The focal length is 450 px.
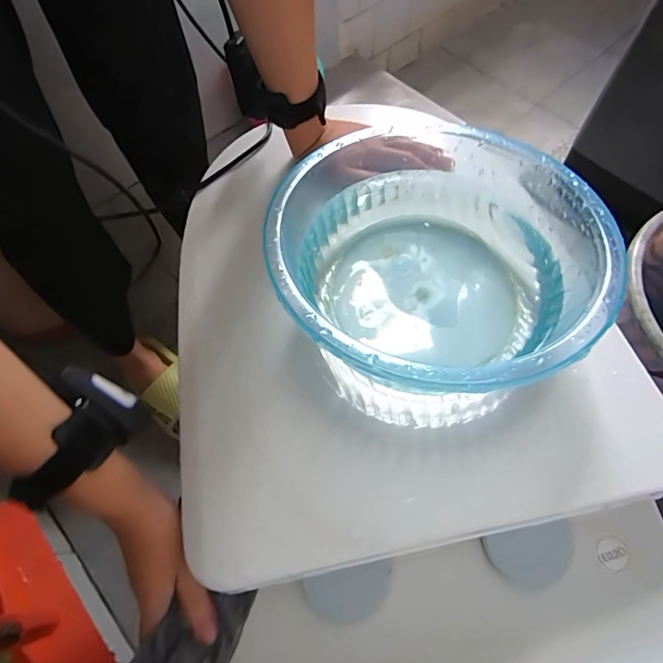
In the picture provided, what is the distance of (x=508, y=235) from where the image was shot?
375 millimetres

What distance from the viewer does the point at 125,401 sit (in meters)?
0.34

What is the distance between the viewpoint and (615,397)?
337 mm

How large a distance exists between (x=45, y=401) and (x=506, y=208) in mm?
363

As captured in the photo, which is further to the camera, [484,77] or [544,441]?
[484,77]

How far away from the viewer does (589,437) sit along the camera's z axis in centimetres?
31.9

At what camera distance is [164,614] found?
30.2cm

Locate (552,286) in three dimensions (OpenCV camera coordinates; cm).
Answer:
(17.1, -3.5, 34.8)

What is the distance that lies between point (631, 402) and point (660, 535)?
10.4cm

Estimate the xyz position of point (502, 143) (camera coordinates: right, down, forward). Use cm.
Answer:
(13.5, -14.9, 35.6)

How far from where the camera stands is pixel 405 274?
0.38 metres

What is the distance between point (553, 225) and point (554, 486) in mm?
190

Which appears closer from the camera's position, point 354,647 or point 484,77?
point 354,647

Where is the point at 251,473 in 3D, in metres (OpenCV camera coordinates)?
(-0.054, 0.095, 0.302)

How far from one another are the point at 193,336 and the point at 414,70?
1492 mm

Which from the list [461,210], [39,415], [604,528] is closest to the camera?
[39,415]

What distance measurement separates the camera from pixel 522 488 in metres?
0.30

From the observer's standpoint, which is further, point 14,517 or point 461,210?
point 14,517

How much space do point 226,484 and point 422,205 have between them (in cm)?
28.5

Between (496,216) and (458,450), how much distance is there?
19.7cm

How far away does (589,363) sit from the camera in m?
0.34

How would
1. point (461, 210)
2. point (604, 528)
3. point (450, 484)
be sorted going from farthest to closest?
point (461, 210), point (604, 528), point (450, 484)

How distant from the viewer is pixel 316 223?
0.37 meters
